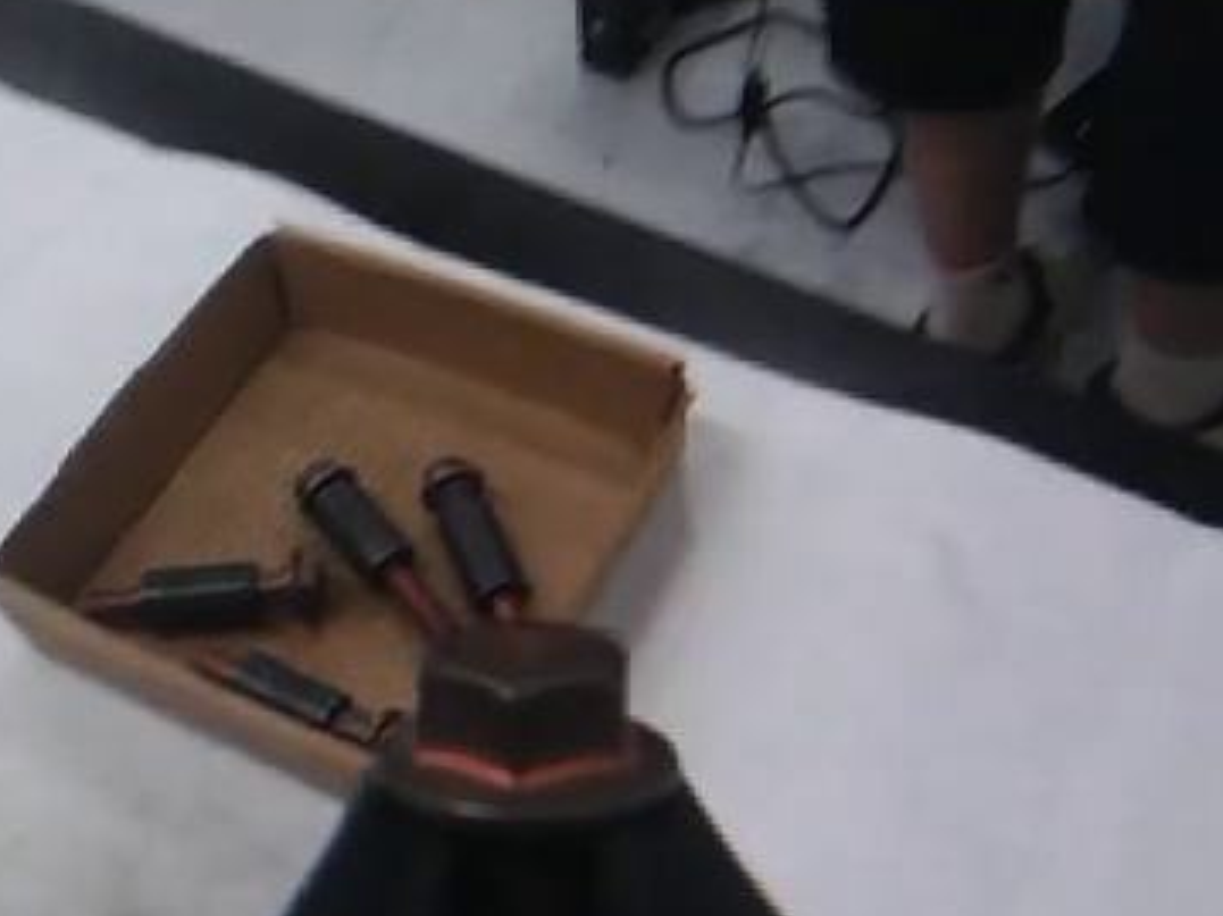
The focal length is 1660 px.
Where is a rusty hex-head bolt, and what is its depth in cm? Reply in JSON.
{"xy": [516, 699], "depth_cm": 10.7}
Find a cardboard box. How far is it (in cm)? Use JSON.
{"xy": [359, 359], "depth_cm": 56.6}
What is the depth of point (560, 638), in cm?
11.4
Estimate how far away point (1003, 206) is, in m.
1.25
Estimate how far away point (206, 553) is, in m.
0.53
